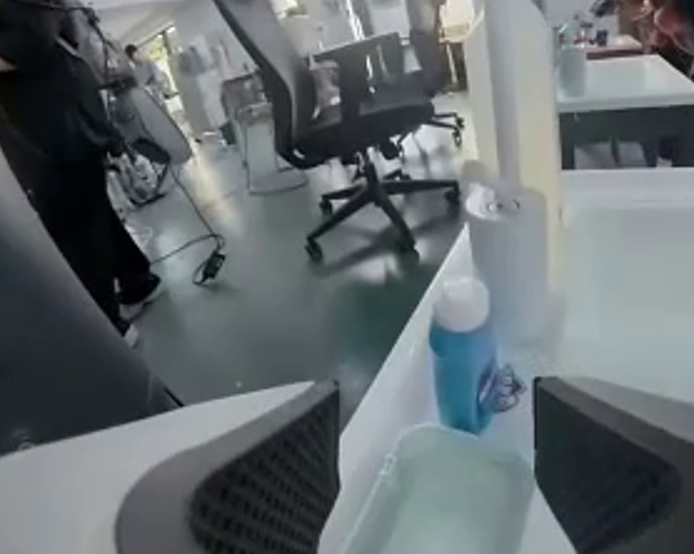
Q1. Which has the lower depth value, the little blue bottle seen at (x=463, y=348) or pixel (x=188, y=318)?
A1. little blue bottle seen at (x=463, y=348)

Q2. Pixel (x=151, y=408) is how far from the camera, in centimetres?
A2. 36.8

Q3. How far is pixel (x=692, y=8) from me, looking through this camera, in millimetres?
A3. 85

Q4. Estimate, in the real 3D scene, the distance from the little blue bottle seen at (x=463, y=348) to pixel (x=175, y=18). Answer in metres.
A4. 6.451

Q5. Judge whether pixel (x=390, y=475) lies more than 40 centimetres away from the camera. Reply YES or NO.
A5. NO

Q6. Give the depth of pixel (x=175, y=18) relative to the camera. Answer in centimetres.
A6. 469.8

